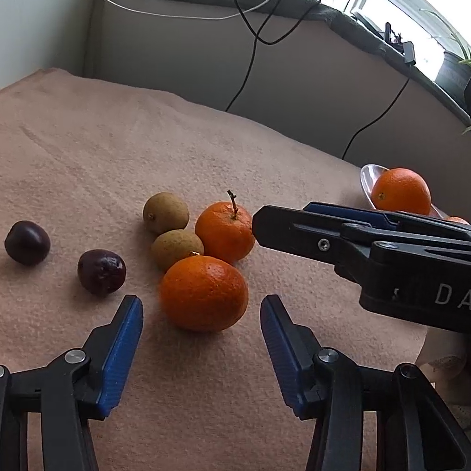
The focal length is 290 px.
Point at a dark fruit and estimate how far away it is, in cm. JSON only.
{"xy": [100, 270], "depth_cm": 12.6}
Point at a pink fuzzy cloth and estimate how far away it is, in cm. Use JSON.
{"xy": [201, 441], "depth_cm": 9.8}
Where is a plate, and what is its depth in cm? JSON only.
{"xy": [370, 171], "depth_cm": 28.2}
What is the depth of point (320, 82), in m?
0.397
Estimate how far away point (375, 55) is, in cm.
35.0
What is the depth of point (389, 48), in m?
0.337
